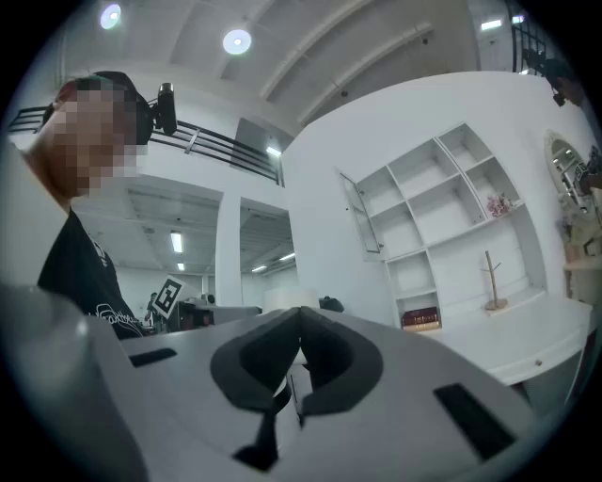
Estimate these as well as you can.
Judging by eye, the spot at pixel (223, 279) is 1.2 m from the camera.
The distance between the lens and the spot at pixel (198, 219) is 2.3 m.
Looking through the camera, the spot at pixel (239, 147) is about 2.4 m away.
